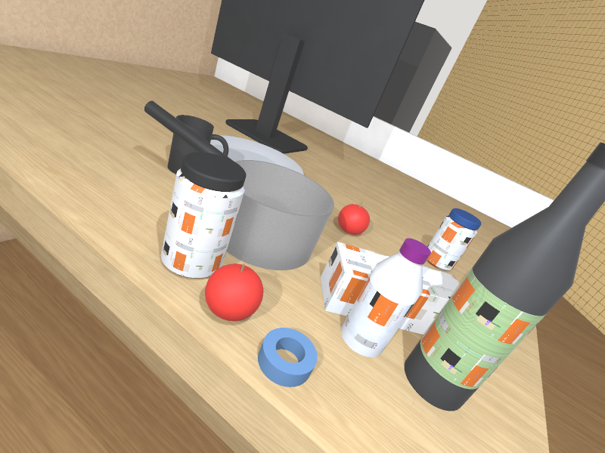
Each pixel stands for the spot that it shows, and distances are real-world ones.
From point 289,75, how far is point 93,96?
48.8 cm

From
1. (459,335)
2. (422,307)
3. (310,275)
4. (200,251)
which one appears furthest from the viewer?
(310,275)

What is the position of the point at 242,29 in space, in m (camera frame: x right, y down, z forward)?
(-0.173, -0.568, 1.009)

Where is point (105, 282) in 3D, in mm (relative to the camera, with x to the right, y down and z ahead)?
(-212, 61, 376)

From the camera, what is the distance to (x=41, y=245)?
0.393m

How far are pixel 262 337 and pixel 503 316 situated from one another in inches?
9.53

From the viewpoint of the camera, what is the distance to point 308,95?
95.9 centimetres

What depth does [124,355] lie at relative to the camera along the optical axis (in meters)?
1.010

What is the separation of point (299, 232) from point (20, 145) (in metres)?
0.464

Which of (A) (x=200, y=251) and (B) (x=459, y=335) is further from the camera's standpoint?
(A) (x=200, y=251)

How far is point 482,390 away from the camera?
0.437m

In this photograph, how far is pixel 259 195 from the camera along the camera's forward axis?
2.009 feet

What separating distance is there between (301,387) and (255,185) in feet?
1.147

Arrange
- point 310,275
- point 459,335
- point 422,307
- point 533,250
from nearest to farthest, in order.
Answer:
point 533,250, point 459,335, point 422,307, point 310,275

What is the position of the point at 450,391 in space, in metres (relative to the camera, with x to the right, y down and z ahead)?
(0.158, 0.177, 0.375)

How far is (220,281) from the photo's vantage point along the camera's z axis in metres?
0.364

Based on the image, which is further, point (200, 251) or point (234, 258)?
point (234, 258)

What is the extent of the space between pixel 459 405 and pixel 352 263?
0.197m

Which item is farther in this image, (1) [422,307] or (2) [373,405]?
(1) [422,307]

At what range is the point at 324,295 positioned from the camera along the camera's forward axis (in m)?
0.483

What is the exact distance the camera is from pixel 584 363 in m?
1.861

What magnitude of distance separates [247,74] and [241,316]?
137.5cm

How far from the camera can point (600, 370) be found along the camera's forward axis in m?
1.855
